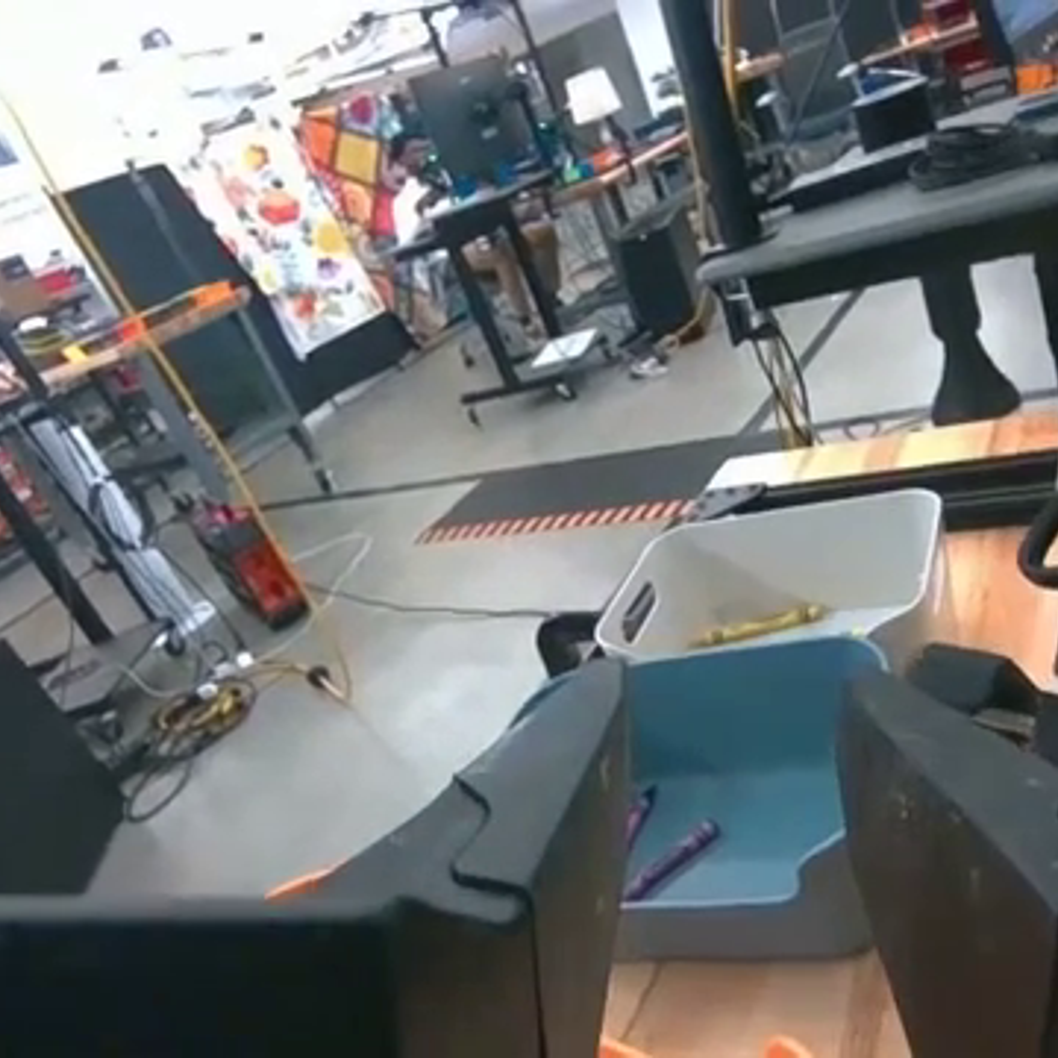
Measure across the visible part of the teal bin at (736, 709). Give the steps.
Physical span ≈ 15.1 cm
Edge pixels: (743, 958), (757, 647)
Span in pixels = sqrt((757 - 743)^2 + (958 - 647)^2) = 311 px
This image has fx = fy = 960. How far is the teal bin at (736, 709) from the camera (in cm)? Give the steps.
Distance from the camera = focal length * physical span / span in pixels = 960 * 15.1 / 311 = 46.6 cm
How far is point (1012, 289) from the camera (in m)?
3.405
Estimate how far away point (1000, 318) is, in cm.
323.1
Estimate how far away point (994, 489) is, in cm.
68.3
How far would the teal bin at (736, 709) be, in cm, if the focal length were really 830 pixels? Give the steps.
Distance from the camera = focal length * physical span / span in pixels = 830 * 15.1 / 311 = 40.3 cm
